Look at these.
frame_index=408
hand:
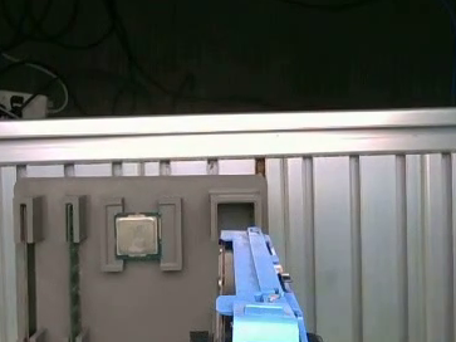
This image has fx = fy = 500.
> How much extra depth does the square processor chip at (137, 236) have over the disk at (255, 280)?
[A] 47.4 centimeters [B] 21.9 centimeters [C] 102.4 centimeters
B
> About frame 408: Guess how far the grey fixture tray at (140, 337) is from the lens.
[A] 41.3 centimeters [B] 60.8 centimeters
A
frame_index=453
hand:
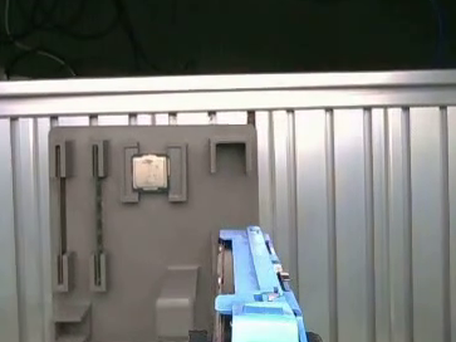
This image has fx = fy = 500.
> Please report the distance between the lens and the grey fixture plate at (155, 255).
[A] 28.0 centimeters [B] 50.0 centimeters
B
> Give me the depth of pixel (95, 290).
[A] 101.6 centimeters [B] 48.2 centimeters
B
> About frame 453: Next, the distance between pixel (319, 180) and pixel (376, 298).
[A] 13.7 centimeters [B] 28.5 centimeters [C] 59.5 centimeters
A
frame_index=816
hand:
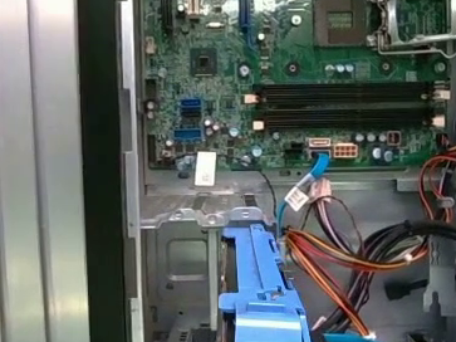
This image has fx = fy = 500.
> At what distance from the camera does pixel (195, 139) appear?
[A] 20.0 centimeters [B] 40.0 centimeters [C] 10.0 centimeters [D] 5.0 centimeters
B
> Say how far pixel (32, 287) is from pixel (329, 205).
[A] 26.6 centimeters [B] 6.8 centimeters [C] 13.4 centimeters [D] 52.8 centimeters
A
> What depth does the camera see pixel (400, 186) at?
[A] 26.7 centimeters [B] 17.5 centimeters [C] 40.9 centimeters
C
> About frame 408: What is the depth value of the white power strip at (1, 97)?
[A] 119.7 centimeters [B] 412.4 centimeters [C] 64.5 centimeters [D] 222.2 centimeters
A
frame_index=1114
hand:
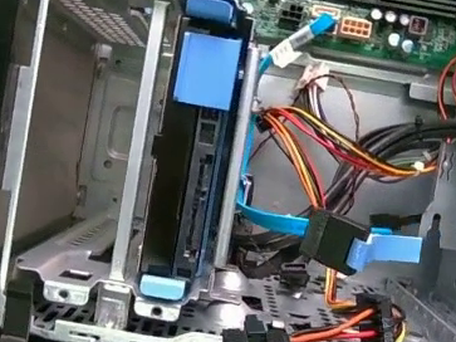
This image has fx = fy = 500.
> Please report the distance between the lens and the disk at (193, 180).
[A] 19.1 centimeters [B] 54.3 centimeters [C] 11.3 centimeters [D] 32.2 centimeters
A
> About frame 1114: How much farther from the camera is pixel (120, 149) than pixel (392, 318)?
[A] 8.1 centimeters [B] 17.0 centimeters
B
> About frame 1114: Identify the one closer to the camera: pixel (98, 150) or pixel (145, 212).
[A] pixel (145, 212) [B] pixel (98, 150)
A
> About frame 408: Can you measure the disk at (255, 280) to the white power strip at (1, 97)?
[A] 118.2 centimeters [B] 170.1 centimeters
A
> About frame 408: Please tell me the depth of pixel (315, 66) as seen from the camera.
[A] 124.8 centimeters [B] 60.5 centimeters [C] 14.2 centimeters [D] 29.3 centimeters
A
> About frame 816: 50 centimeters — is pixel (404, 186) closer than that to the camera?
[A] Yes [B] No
A
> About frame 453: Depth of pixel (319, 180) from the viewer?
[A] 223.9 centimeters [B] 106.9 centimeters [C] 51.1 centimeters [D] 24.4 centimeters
C
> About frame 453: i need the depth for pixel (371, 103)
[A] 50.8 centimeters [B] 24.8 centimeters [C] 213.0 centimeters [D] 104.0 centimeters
A
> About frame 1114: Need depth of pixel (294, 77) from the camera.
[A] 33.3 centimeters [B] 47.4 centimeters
A
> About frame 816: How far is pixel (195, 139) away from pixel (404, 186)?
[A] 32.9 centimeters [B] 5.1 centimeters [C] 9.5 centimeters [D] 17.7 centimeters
D
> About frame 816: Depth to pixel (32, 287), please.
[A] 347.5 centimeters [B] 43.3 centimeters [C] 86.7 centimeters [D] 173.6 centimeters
B
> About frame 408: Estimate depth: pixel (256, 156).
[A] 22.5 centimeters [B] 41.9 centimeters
B
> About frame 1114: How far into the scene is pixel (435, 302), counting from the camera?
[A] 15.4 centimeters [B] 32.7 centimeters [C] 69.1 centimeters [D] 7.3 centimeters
B
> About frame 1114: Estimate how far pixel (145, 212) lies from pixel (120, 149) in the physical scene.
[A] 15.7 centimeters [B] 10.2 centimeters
A
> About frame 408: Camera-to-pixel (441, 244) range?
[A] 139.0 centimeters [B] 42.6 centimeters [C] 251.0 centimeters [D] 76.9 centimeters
B
